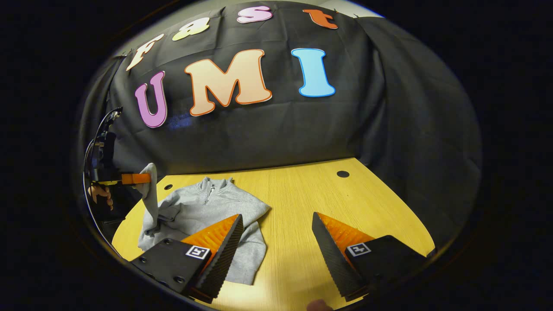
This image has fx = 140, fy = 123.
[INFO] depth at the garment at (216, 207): 37.5 centimetres
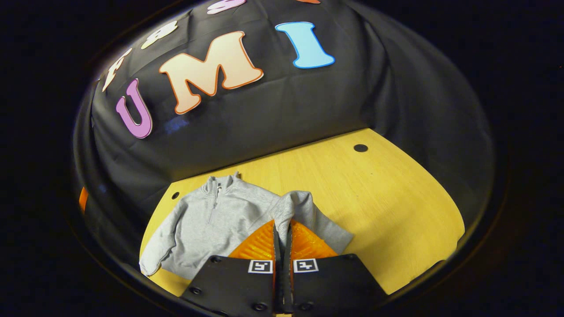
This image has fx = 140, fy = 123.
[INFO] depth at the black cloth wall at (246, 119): 49.7 centimetres
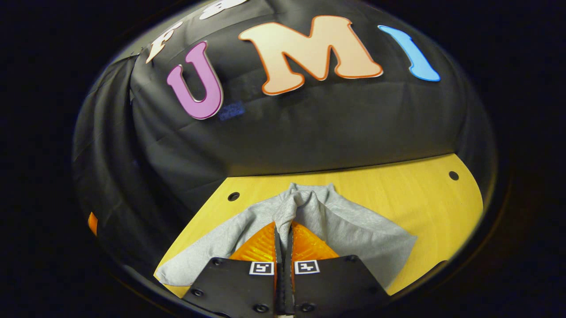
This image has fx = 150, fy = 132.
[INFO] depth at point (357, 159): 43.6 centimetres
